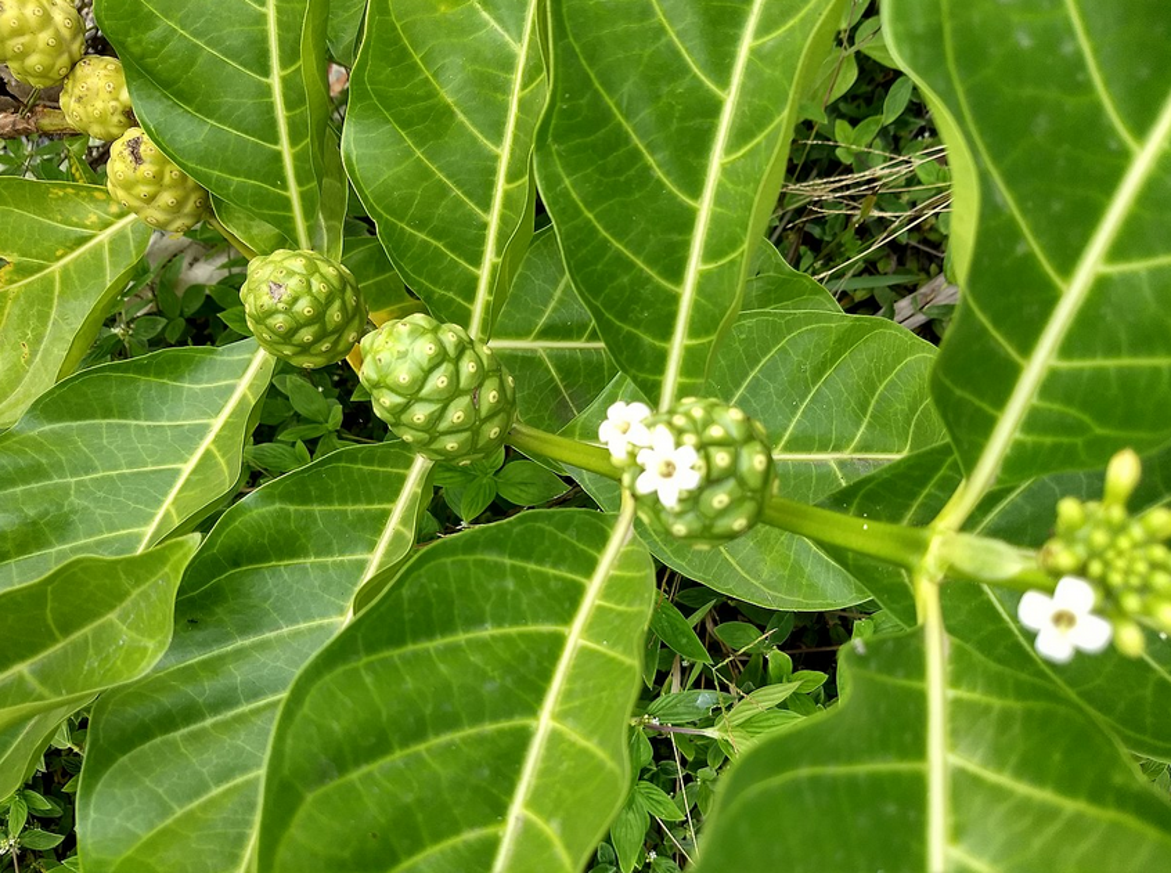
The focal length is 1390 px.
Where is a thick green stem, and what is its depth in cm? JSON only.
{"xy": [849, 531], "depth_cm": 28.3}
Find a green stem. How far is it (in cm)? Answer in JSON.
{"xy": [840, 527], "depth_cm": 28.4}
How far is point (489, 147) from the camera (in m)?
0.357
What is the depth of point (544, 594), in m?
0.293
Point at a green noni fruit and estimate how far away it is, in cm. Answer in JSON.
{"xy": [439, 389], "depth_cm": 30.4}
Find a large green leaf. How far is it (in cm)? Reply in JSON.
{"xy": [814, 436], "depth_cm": 36.9}
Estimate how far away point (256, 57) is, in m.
0.358
